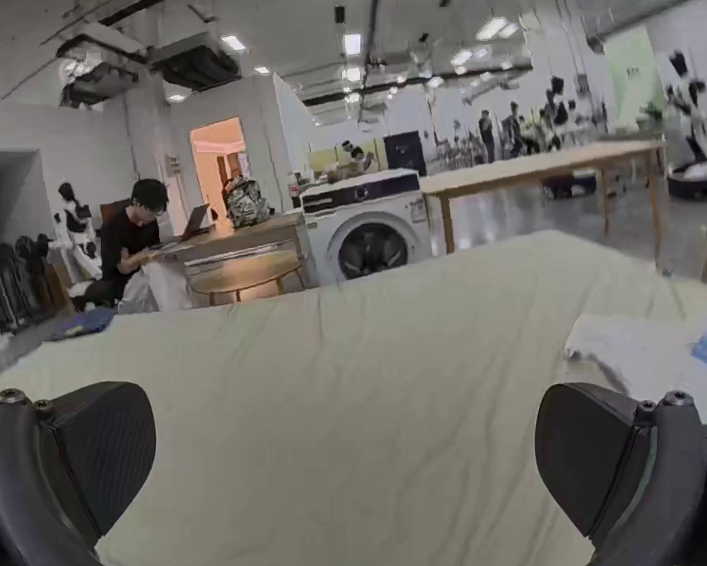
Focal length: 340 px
| camera range to the spot at pixel (x=363, y=454) | 1.5ft |
| distance from camera to the spot at pixel (x=338, y=100) | 26.0ft |
| the spot at pixel (x=227, y=72) camera range | 17.1ft |
| farther-by the spot at pixel (x=55, y=294) vs the spot at pixel (x=120, y=318) | 8.0ft |
| the spot at pixel (x=446, y=417) z distance from camera | 1.6ft |
